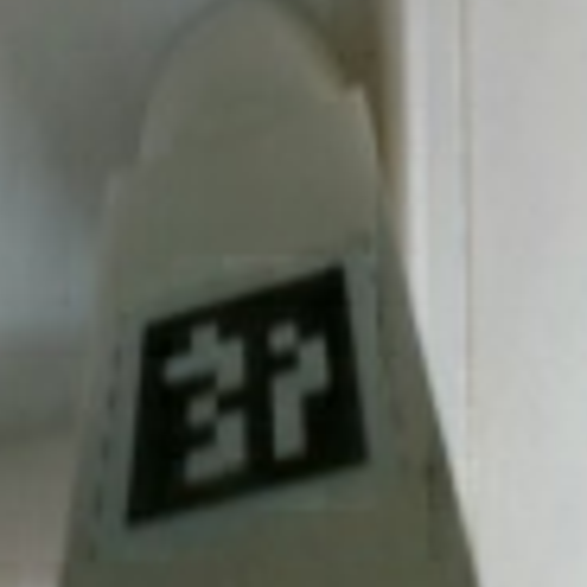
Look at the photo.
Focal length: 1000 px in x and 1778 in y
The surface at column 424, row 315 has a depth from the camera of 13.0 centimeters.
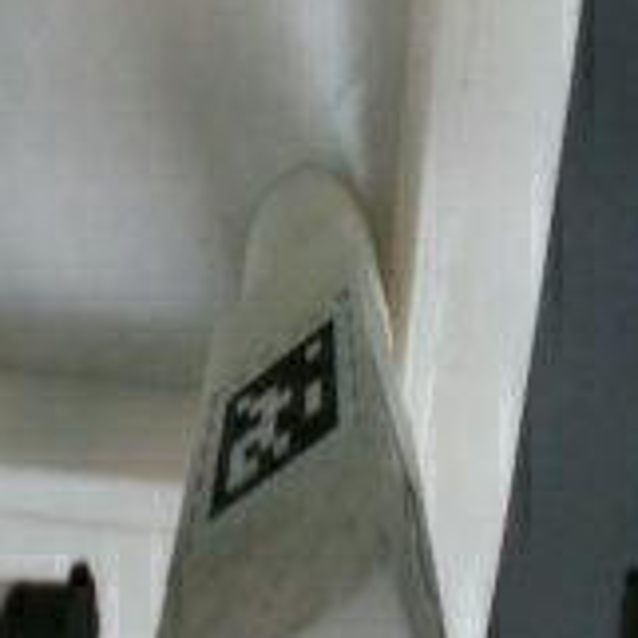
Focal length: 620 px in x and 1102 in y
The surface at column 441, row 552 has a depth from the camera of 14.4 centimeters.
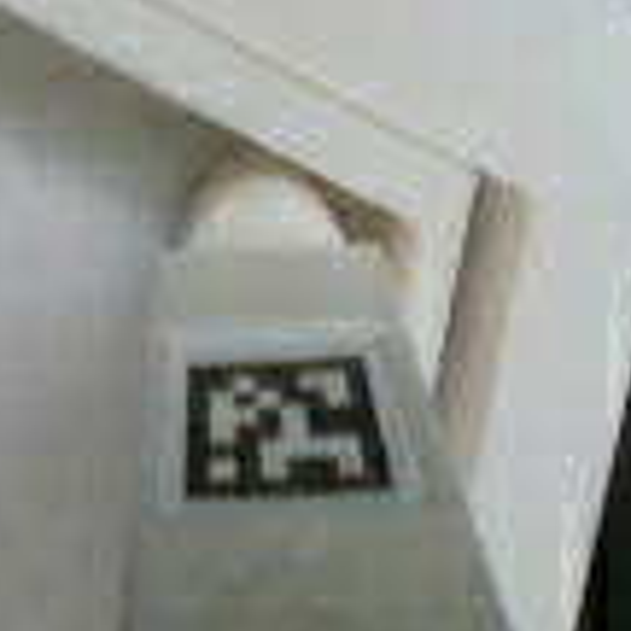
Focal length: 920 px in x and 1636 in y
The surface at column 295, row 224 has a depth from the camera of 14.2 centimeters.
